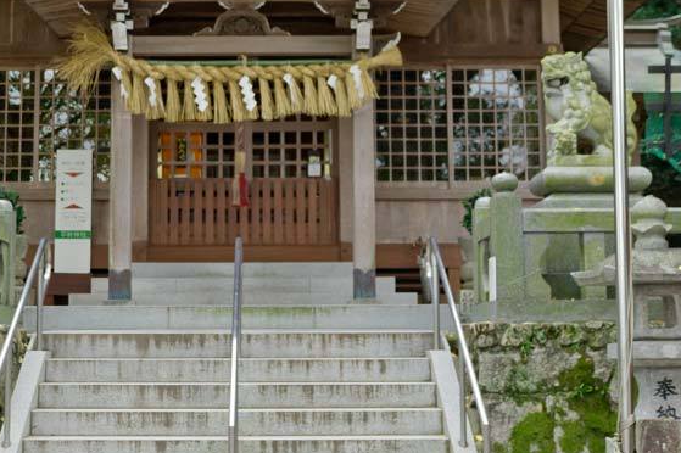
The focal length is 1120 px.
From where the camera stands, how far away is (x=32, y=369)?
871 centimetres

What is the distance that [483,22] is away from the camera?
13.4m

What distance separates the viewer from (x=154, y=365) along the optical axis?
9.04 meters

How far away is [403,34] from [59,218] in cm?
449

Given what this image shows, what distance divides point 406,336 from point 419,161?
4232mm

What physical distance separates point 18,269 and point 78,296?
0.72m

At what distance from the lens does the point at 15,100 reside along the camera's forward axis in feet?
42.5

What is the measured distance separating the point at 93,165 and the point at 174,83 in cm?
175

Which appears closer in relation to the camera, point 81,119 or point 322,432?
point 322,432

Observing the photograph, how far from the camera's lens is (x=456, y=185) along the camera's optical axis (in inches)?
522

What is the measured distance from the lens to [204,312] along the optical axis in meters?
9.98

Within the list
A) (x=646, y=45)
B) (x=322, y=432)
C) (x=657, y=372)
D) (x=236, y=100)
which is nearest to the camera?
(x=657, y=372)

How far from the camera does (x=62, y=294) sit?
498 inches

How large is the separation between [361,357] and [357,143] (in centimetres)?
306

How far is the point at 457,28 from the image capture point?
13.4m

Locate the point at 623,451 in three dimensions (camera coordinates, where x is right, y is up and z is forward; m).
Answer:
(1.48, -1.18, 6.08)

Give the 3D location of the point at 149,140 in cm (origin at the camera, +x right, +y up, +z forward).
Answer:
(-220, 99, 1267)

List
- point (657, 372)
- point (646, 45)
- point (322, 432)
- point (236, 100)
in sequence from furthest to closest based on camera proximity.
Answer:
point (646, 45) → point (236, 100) → point (322, 432) → point (657, 372)

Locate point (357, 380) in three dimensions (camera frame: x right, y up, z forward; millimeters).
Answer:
(129, -1239, 9105)

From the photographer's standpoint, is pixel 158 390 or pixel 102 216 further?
pixel 102 216

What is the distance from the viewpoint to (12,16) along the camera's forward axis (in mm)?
12947

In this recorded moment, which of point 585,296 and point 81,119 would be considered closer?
point 585,296

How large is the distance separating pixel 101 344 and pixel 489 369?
3.15 meters
